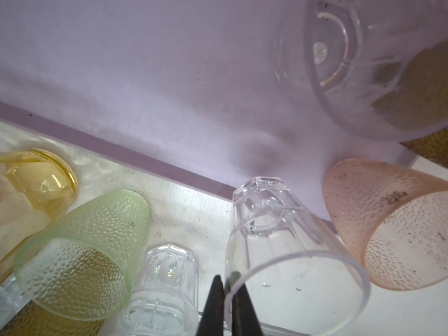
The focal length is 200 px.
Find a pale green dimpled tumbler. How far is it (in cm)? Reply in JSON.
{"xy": [78, 264], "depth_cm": 16.5}
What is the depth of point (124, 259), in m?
0.13
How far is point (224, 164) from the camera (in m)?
0.18
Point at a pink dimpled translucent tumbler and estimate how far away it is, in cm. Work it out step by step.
Pixel: (386, 197)
Edge pixels: (380, 287), (417, 171)
Apparent size = sqrt((417 - 380)**2 + (287 - 171)**2) = 122 px
Actual size ~ 7.4 cm
Depth = focal length * actual size / apparent size = 200 * 7.4 / 122 = 12.1 cm
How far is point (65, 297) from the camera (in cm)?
14.6
